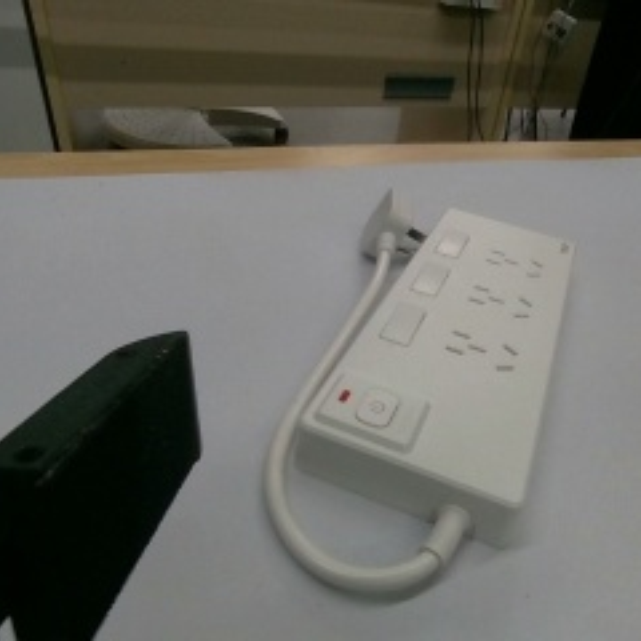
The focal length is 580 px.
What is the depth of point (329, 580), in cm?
18.7
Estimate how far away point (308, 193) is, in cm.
42.2
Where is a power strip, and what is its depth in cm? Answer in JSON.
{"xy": [420, 420], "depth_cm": 22.1}
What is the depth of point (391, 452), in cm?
20.8
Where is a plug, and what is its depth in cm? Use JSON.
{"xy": [393, 220], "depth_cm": 34.2}
